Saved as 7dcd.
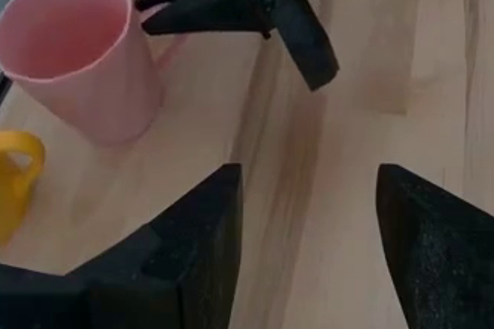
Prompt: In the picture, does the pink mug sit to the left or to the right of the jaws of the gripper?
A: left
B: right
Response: A

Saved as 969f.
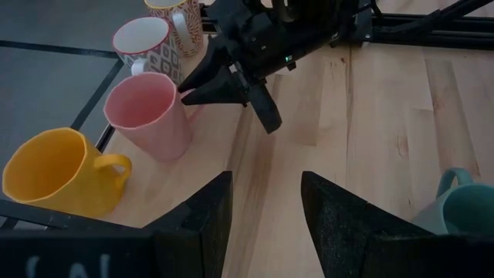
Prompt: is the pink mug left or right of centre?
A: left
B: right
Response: A

